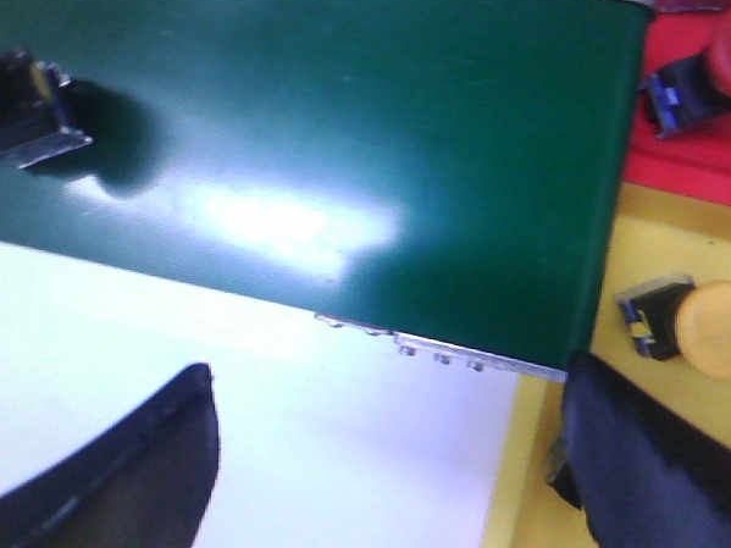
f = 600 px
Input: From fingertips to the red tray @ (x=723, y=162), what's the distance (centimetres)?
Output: 25.7 cm
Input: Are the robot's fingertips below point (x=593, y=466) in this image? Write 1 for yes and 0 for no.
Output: 0
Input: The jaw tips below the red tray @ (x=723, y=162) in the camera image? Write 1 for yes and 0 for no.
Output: 1
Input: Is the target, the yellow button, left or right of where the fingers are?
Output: Right
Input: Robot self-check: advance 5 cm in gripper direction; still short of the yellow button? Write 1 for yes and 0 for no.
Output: 1
